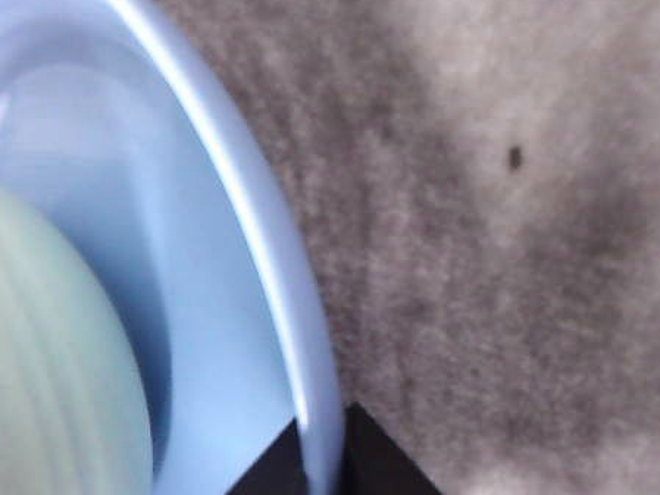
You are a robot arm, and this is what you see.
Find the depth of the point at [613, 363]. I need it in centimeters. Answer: It's about 10.2 cm away.
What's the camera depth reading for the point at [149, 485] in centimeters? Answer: The camera is 13.2 cm from the point at [149, 485].
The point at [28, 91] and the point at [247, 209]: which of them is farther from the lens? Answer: The point at [28, 91] sits farther back.
